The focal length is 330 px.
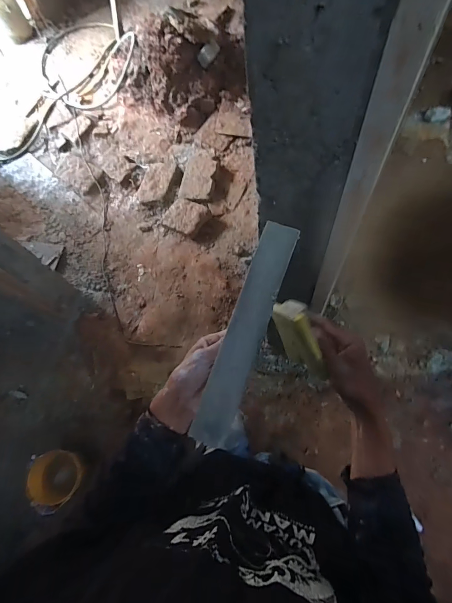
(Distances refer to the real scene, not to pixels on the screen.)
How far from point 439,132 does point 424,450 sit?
1.731 m

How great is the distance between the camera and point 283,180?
1.752 feet

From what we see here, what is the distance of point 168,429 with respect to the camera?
0.427 meters

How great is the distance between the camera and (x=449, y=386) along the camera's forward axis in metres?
1.350

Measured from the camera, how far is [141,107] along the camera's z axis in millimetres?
2332

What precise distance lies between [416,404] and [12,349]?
1.903 meters

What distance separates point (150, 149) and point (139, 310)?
1230mm

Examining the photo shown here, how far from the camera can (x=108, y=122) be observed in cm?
240.6

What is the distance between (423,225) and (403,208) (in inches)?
6.39

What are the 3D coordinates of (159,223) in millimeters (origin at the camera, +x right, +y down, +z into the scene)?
(-400, -468, 1979)

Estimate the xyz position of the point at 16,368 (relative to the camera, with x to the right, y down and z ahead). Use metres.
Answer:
(-1.045, 0.334, 1.642)

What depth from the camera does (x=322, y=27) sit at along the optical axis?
333 millimetres

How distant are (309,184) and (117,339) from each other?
1363 mm

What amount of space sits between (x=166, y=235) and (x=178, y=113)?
960mm

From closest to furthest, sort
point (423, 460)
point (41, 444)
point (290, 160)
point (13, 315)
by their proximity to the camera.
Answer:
point (290, 160) → point (423, 460) → point (41, 444) → point (13, 315)

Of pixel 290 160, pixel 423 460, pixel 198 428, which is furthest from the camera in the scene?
pixel 423 460

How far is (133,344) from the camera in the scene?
62.57 inches

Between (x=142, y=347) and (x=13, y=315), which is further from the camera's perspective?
(x=13, y=315)

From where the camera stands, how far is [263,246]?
0.414 metres

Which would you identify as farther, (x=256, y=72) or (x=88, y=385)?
(x=88, y=385)

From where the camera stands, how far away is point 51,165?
2308mm

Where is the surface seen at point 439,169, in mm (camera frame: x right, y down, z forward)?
(1192, -739, 1844)

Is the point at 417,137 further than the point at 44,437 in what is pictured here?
Yes
